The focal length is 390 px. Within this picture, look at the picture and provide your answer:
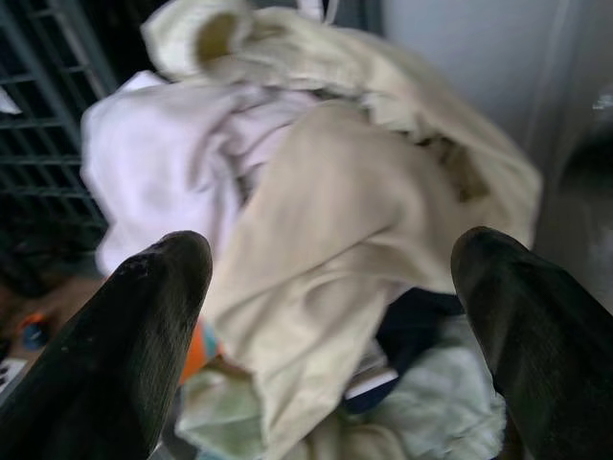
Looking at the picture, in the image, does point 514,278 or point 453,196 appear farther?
point 453,196

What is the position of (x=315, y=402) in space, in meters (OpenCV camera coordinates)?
(0.003, 0.095, 0.213)

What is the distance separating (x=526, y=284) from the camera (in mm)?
72

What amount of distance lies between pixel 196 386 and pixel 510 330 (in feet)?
0.776

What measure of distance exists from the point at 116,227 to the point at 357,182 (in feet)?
0.564

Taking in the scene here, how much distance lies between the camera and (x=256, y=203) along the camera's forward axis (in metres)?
0.201

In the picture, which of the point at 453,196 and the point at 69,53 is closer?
the point at 453,196

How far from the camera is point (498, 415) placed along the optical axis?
0.262 metres

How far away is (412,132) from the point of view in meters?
0.224

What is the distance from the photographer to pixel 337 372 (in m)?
0.204

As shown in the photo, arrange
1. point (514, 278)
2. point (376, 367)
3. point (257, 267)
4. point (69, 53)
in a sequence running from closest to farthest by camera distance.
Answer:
1. point (514, 278)
2. point (257, 267)
3. point (376, 367)
4. point (69, 53)

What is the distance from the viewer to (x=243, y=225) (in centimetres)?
19.6

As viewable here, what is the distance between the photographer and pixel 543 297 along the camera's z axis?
0.222 feet

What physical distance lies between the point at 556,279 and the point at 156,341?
7.4cm

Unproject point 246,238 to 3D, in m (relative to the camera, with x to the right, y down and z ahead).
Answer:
(-0.032, 0.004, 0.194)

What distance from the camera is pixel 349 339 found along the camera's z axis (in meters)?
0.198

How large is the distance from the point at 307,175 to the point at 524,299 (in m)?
0.146

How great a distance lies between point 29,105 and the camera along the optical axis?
1.045 metres

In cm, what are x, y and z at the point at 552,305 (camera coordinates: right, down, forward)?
(4.1, 1.3, 6.6)

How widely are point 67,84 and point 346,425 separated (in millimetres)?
1097

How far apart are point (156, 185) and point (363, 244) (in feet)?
0.427

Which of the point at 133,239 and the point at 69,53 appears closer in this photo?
the point at 133,239

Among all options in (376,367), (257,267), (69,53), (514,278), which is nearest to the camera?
(514,278)
